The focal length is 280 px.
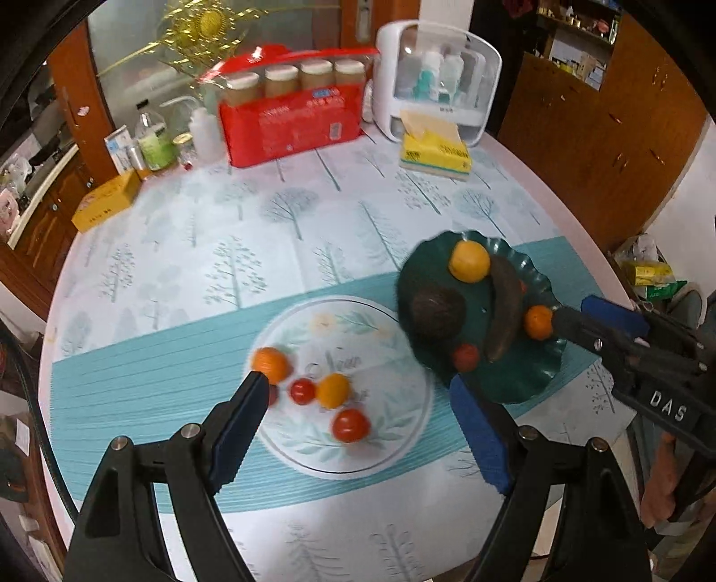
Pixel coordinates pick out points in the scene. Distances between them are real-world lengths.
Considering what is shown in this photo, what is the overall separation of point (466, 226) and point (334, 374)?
0.314 metres

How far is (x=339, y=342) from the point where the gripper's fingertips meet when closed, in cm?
17.2

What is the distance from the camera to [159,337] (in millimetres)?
286

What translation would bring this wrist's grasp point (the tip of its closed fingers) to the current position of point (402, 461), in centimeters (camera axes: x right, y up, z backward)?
(4.6, -12.2, -10.9)

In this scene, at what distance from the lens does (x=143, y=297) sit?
0.314m

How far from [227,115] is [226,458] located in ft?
1.621

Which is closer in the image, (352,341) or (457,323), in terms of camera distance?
(457,323)

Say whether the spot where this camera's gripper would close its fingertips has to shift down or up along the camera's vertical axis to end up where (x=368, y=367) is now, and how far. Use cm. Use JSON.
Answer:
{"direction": "down", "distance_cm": 3.4}

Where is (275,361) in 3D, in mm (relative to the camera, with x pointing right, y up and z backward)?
(-77, -55, -252)

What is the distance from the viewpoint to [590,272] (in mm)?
382

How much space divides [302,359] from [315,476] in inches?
4.90

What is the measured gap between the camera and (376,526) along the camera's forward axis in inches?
8.00

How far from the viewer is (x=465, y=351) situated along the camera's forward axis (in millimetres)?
267

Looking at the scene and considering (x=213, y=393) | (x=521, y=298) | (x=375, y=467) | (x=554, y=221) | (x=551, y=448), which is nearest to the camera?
(x=551, y=448)

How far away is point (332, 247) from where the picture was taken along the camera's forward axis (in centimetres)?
36.9

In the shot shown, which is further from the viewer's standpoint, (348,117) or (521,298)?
(348,117)

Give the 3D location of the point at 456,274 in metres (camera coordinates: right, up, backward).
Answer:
(0.125, 0.036, -0.328)

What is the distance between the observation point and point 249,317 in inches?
12.21

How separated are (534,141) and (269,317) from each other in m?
2.180

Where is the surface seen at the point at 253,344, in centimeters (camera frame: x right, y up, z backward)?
(-11.6, -4.6, -29.4)

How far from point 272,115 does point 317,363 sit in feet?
1.374

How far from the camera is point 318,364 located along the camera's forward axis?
0.287 m

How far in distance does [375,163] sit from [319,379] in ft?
1.351

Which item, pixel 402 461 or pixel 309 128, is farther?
pixel 309 128

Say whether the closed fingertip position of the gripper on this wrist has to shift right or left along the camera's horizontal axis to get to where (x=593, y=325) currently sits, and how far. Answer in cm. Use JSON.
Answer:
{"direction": "right", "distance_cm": 13.0}

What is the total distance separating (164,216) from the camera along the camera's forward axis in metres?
0.399

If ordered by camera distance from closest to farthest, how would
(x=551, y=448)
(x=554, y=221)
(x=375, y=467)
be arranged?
(x=551, y=448), (x=375, y=467), (x=554, y=221)
